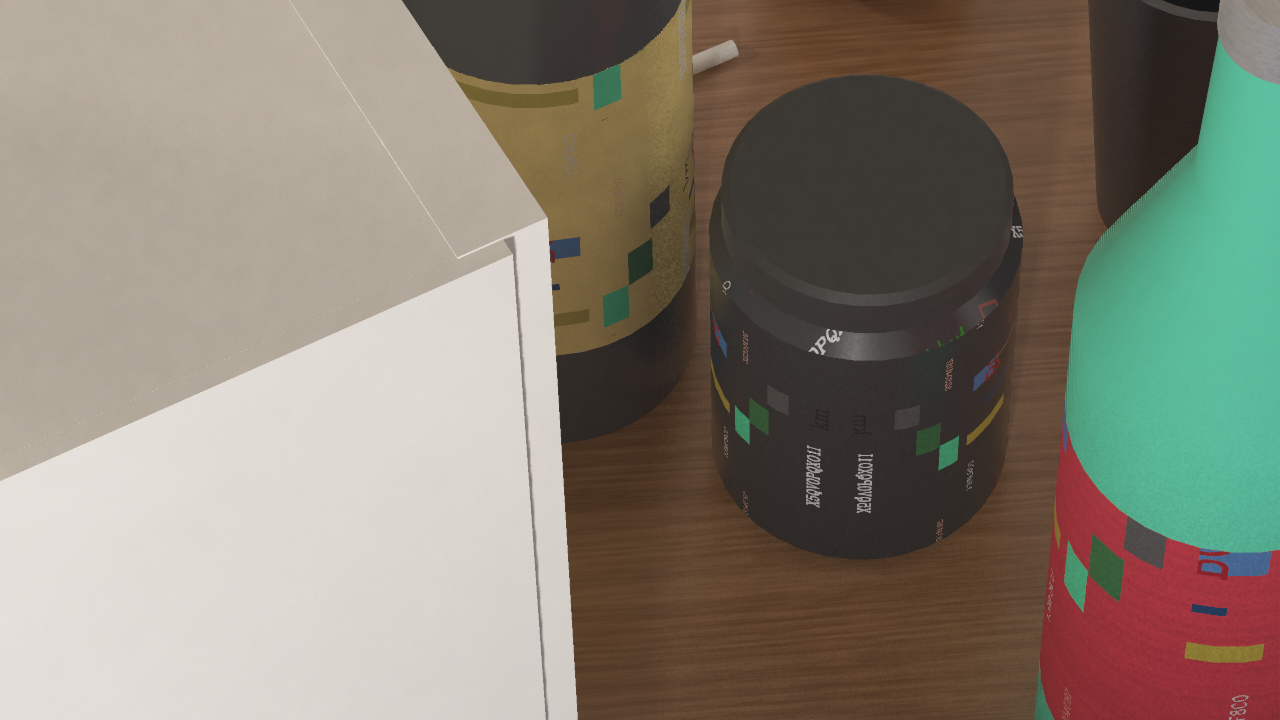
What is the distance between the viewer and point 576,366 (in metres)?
1.182

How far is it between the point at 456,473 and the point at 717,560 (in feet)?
1.324

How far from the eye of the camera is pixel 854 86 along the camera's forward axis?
44.52 inches

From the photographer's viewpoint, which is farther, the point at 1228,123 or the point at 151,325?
the point at 1228,123

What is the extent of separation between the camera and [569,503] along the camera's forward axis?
3.931ft

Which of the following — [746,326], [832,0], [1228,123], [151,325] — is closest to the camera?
[151,325]

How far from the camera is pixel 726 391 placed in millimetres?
1155

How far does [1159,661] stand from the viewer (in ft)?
3.444

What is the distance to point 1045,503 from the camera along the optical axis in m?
1.195

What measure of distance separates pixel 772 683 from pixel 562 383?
0.095 m

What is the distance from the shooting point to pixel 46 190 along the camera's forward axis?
75.7cm

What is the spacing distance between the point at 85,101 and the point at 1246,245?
0.286m

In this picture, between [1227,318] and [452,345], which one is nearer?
[452,345]

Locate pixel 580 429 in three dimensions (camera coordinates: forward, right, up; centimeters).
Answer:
(120.5, -1.6, -1.8)

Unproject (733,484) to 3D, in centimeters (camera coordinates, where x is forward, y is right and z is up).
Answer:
(118.5, 2.4, -3.2)

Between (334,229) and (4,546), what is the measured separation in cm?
7.4

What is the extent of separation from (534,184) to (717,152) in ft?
0.506

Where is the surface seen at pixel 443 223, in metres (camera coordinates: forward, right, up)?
(0.751, -0.032, 0.022)

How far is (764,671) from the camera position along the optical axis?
3.829 ft

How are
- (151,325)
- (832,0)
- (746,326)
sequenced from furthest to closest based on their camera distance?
(832,0), (746,326), (151,325)

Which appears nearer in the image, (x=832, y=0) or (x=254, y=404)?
(x=254, y=404)

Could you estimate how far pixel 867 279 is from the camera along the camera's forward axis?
1.097 meters

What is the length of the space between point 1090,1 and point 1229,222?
23.5 centimetres
